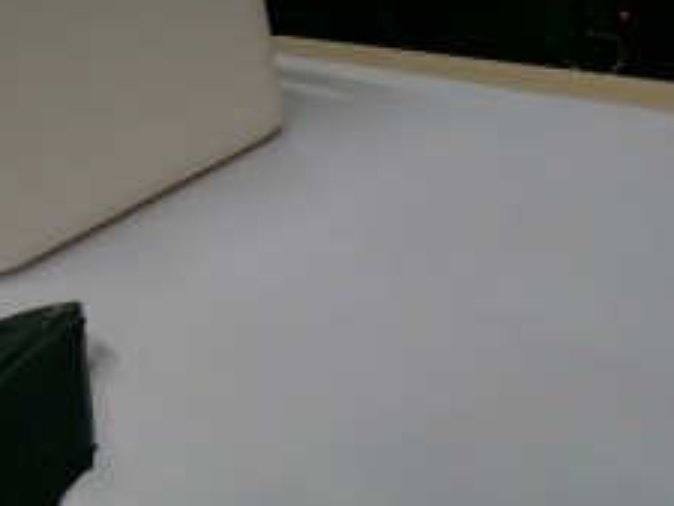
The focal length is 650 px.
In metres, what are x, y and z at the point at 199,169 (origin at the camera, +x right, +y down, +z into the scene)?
(-0.090, -0.055, 0.432)

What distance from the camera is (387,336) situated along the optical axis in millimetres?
273

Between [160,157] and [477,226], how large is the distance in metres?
0.201

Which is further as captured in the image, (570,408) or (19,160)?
(19,160)

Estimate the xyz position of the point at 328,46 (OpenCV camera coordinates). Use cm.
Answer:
(-0.9, -22.0, 70.3)

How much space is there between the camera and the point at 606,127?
39.6 cm

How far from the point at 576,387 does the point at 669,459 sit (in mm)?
40

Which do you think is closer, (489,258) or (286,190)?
(489,258)

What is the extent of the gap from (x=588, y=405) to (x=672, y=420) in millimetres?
26

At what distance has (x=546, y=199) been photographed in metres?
0.342

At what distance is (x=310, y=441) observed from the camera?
0.233 meters

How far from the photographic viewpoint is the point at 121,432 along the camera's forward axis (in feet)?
0.836

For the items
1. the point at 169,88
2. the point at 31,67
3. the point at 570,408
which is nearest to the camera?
the point at 570,408

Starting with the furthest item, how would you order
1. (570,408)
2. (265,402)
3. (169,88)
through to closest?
(169,88) > (265,402) > (570,408)

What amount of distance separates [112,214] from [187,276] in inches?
3.48

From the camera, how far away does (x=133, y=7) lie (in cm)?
36.2

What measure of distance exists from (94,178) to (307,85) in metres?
0.228

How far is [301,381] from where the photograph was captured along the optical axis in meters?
0.261

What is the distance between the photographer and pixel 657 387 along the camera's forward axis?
0.735ft

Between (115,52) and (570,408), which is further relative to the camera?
(115,52)

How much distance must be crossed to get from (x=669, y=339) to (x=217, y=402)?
0.575 feet

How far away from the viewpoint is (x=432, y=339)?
26.6 cm

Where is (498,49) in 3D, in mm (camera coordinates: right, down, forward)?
(384, -482, 1557)
